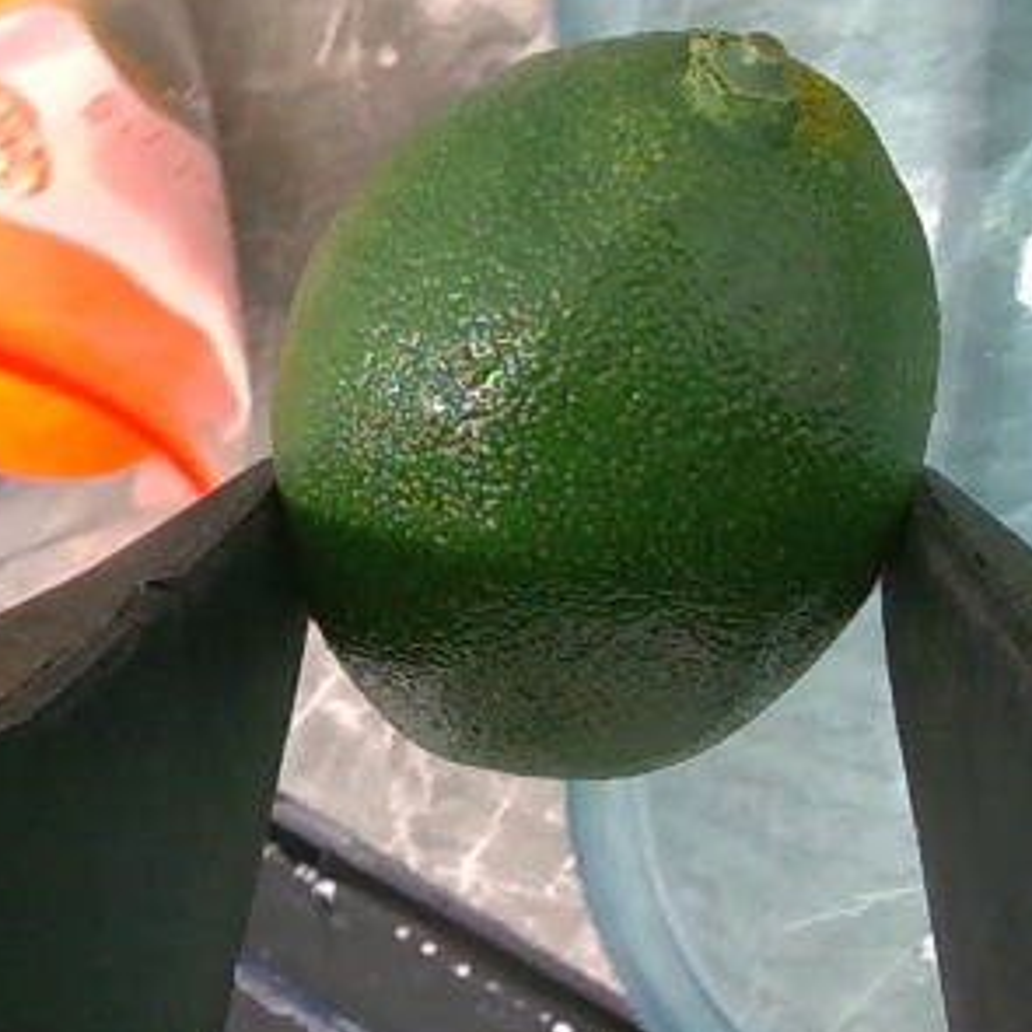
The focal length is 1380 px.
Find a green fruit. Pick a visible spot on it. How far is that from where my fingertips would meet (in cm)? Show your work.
Where the fingertips would meet: at (593, 492), depth ≈ 14.9 cm
Green fruit: at (603, 390), depth ≈ 11.0 cm
Ahead = object depth − fingertip depth = 11.0 − 14.9 = -3.9 cm
Right of the fingertips ≈ 0.2 cm
Down from the fingertips ≈ -1.3 cm
Distance = √(ahead² + right² + down²) = √((-3.9)² + 0.2² + (-1.3)²) = 4.1 cm
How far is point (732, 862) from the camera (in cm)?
34.6
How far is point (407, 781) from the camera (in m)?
0.413
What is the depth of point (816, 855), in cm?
32.9
